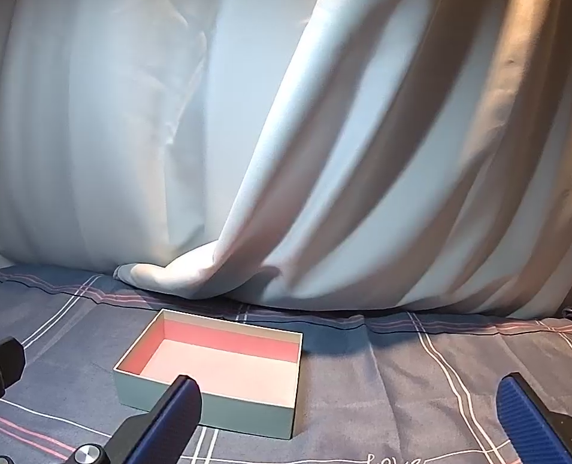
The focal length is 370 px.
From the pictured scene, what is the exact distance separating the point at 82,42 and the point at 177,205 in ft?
1.071

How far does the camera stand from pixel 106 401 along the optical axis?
1.153ft

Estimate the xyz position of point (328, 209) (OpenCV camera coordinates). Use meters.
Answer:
(0.054, -0.029, 0.476)

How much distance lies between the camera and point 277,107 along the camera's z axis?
1.297 ft

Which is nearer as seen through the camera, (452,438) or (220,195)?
(452,438)

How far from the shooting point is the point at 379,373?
0.456m

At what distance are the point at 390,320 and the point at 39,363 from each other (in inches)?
22.40

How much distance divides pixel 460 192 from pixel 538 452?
47.8 cm

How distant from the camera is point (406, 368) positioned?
475mm

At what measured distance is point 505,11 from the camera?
0.412 m

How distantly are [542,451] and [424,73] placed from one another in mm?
488

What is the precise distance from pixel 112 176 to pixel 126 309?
0.218 metres

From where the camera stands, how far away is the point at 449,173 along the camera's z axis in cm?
47.5

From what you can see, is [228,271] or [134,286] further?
[134,286]

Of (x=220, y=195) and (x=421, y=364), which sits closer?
(x=421, y=364)

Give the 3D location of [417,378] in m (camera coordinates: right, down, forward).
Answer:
(0.175, 0.198, 0.447)

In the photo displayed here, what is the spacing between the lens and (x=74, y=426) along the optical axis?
299mm

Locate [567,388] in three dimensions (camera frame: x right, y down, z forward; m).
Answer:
(0.421, 0.233, 0.401)

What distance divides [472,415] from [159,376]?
0.392 metres

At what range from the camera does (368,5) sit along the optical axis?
0.345 m

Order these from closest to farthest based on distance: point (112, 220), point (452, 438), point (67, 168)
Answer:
point (452, 438)
point (67, 168)
point (112, 220)

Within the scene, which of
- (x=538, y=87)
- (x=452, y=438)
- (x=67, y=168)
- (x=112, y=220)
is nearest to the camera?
(x=452, y=438)

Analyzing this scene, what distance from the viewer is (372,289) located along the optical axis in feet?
1.851
